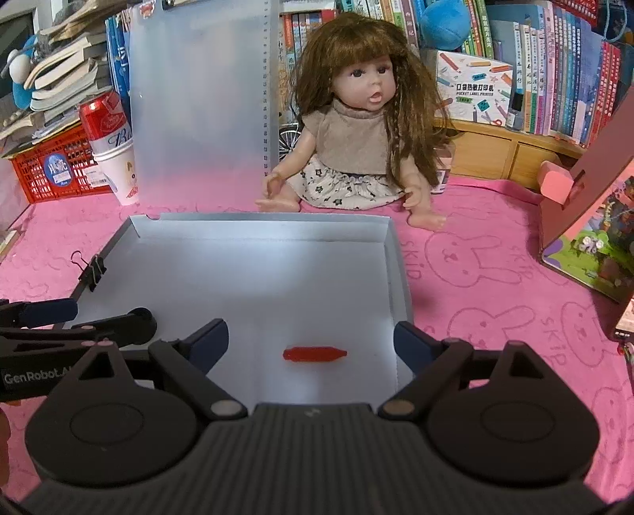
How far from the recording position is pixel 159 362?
71 millimetres

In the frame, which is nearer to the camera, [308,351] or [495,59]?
[308,351]

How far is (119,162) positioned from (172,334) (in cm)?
28.2

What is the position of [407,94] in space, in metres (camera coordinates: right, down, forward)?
(0.102, -0.170, 0.275)

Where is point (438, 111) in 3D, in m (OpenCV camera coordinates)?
(0.149, -0.168, 0.301)

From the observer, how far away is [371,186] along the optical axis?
0.352 m

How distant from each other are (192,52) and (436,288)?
40.0 cm

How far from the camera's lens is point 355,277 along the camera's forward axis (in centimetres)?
26.3

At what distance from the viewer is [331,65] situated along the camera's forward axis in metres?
0.244

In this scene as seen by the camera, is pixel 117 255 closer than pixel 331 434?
No

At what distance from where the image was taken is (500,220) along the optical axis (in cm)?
32.5

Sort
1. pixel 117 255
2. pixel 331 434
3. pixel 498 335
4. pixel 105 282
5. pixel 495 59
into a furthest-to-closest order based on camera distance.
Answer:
1. pixel 495 59
2. pixel 117 255
3. pixel 105 282
4. pixel 498 335
5. pixel 331 434

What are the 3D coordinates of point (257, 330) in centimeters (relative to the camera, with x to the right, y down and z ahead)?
(-4.5, 6.2, 22.7)

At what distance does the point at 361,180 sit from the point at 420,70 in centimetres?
15.0

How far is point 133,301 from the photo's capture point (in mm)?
248

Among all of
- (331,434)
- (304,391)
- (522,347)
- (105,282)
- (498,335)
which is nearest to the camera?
(331,434)

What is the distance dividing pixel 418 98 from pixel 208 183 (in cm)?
28.0

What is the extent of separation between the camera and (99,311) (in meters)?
0.237

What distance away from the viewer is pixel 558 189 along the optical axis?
0.240 m

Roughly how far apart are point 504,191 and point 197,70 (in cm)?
46.3

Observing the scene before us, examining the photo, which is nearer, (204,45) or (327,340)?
(327,340)

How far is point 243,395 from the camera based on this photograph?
0.187 meters

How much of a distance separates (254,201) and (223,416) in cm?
32.3
